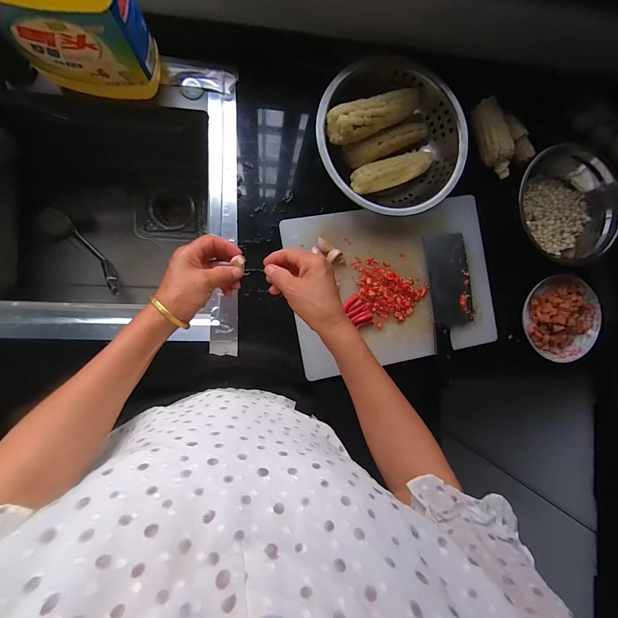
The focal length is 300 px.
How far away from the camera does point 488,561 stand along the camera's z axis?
212 millimetres

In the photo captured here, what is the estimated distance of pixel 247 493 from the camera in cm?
18.4

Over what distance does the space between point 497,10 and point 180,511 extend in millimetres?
1174

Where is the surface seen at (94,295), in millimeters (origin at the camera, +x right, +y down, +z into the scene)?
(-512, -33, 726)

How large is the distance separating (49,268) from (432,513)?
812mm

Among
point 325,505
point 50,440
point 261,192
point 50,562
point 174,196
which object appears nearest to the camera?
point 50,562

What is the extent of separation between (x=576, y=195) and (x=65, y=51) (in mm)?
924

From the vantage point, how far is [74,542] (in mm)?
146

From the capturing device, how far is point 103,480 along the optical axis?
0.586 ft

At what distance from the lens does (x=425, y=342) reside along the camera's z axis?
583 millimetres

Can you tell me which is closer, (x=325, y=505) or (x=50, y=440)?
(x=325, y=505)

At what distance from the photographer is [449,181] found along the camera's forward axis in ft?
1.780

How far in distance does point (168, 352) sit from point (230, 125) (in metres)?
0.452

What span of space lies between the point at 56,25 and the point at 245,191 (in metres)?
0.296

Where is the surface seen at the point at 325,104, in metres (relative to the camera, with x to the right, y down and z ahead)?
(0.027, -0.341, 0.507)

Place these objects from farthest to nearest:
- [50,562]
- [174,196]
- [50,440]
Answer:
[174,196], [50,440], [50,562]

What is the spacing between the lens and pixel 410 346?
22.85 inches

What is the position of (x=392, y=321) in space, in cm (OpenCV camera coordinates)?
(15.8, 2.4, 57.3)

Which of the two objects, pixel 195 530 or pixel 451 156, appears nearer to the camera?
pixel 195 530

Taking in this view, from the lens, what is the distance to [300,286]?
342 millimetres

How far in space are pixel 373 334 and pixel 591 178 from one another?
0.517 metres

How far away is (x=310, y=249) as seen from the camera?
54.6cm

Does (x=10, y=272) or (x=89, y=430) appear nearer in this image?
(x=89, y=430)
